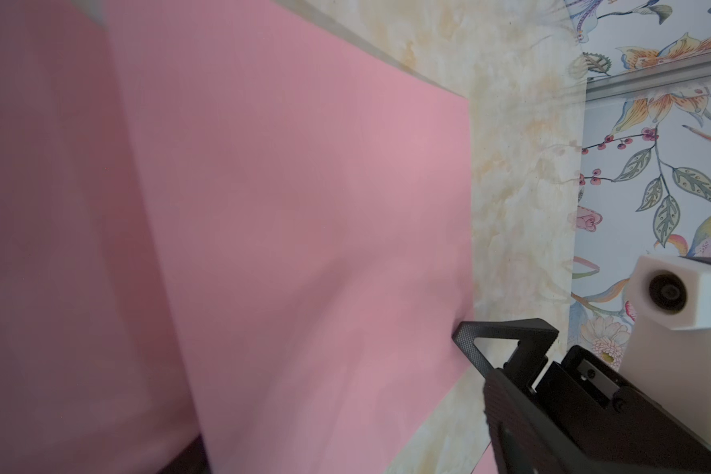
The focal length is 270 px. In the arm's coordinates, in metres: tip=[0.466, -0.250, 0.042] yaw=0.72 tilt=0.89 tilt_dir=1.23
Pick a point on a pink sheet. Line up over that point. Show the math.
Pink sheet: at (303, 154)
Going straight down, the gripper lands at: (331, 357)
Offset right in the picture ≈ -0.013 m
Offset up in the picture ≈ 0.078 m
Picture right, in the arm's axes = (cos(yaw), sin(yaw)) = (cos(0.72), sin(0.72)) = (0.752, 0.659)
Picture up, in the arm's axes = (-sin(yaw), cos(yaw)) = (-0.659, 0.752)
Move = offset right × picture right + offset up × picture up = -0.013 × (0.752, 0.659) + 0.078 × (-0.659, 0.752) = (-0.061, 0.050) m
New position = tip + move = (0.466, -0.250) + (-0.061, 0.050) = (0.405, -0.200) m
Distance to move = √((-0.061)² + 0.050²) = 0.079 m
Lined up before the move (within 0.02 m)? 0.079 ≥ 0.02, so no
